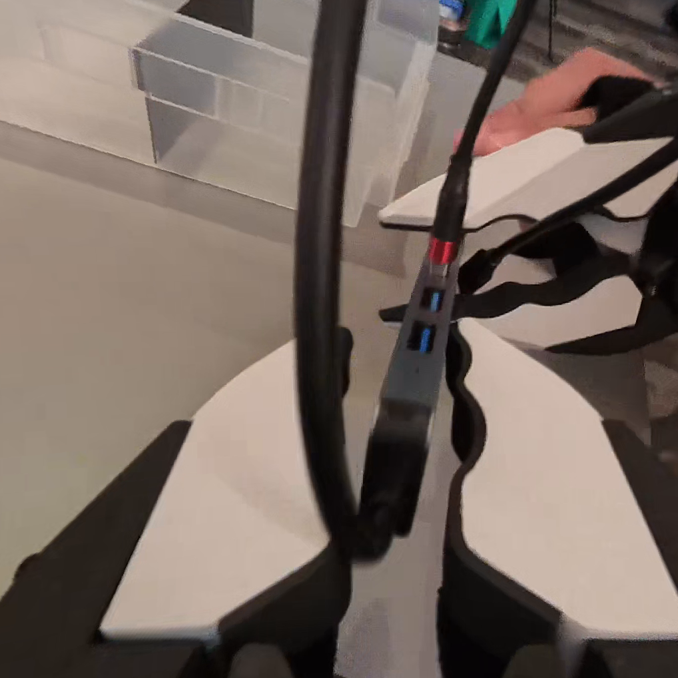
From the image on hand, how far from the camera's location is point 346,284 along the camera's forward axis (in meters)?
0.33

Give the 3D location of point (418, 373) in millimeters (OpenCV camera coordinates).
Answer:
(15, 6, 93)

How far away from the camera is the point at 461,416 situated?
99mm

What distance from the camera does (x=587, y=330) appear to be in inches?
7.65

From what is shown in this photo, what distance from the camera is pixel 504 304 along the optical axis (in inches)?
7.17

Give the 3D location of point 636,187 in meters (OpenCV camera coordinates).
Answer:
(0.098, -0.049, 0.166)

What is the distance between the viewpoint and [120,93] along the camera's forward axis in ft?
1.08

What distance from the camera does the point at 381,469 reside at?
0.08m

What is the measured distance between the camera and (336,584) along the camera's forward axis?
7.3 cm

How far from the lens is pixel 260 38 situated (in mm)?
475

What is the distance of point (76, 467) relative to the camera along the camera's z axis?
0.778ft

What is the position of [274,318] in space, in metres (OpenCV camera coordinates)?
(-0.033, -0.010, 0.305)
